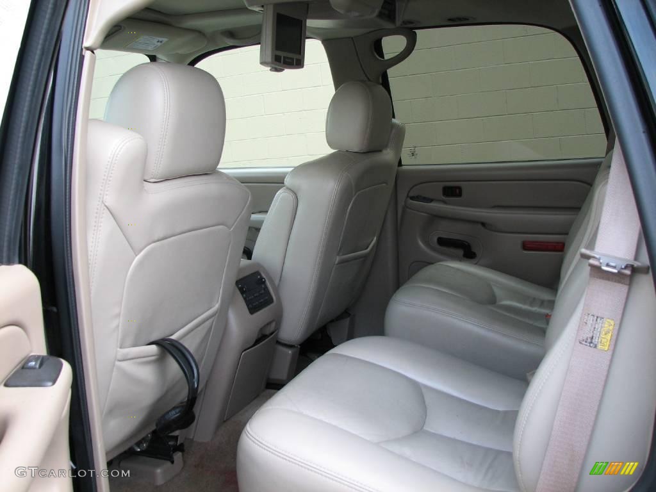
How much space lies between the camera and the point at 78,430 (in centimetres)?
120

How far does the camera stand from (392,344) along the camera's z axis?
1916 millimetres

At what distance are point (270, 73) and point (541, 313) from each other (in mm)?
2361

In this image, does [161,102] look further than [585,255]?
Yes

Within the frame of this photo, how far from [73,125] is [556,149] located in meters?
2.39

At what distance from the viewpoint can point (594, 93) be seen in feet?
9.14

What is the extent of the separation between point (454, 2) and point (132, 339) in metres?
1.84

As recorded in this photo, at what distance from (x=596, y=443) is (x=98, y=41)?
1127mm

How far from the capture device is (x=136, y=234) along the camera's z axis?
1.37 meters

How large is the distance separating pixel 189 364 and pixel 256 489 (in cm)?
38

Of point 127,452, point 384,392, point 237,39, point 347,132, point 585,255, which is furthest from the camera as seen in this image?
point 237,39

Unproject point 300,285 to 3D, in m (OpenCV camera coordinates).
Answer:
(-0.10, 0.15, 2.35)

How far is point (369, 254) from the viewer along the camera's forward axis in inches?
110

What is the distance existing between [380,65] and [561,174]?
3.19ft

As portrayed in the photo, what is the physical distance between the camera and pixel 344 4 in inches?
79.1

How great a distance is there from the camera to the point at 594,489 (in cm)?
107

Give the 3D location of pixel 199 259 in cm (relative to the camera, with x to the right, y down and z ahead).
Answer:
(-34, 4, 165)

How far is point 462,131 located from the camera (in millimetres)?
3113

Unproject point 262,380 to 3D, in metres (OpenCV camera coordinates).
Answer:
(-0.26, 0.53, 2.45)

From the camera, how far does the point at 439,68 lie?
9.97ft

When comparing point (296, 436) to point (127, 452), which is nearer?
point (296, 436)

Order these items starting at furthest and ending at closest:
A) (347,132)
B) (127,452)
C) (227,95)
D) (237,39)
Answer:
(227,95), (237,39), (347,132), (127,452)

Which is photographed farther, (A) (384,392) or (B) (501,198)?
(B) (501,198)
